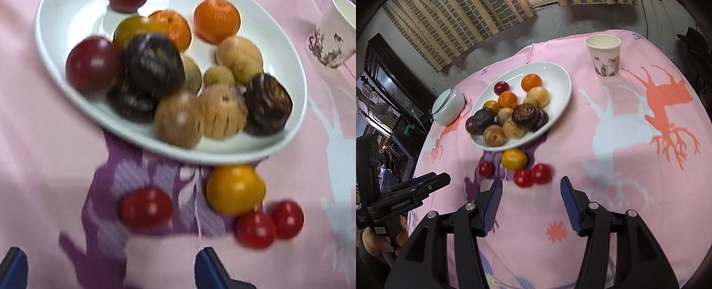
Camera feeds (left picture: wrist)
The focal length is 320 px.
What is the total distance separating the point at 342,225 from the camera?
27.6cm

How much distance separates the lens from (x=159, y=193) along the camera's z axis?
201mm

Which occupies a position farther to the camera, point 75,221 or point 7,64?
point 7,64

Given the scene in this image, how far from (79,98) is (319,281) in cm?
24.3

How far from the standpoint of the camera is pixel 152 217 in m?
0.194

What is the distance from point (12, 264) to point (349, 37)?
382mm

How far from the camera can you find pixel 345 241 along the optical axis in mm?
270

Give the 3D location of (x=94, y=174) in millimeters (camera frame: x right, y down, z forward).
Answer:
(-57, 20, 213)

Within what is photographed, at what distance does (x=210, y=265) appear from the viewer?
101mm

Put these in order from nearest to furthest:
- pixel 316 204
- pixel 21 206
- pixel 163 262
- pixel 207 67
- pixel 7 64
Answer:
pixel 21 206 < pixel 163 262 < pixel 7 64 < pixel 316 204 < pixel 207 67

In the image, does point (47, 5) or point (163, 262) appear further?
point (47, 5)

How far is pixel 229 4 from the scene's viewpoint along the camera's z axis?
29.6 centimetres

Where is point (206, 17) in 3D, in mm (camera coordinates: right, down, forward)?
(32, -122, 292)

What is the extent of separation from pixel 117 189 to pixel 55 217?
1.86 inches

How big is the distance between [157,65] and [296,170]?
0.541 feet

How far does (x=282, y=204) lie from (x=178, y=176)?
8.4 cm

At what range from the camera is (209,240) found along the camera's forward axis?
22.2 centimetres

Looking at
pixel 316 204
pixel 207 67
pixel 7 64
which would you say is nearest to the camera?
pixel 7 64

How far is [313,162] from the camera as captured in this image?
0.964 feet

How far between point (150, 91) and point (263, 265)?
153mm

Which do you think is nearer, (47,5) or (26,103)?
(26,103)

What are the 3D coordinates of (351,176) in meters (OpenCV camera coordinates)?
(0.189, 0.029, 0.307)

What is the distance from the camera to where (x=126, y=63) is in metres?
0.199
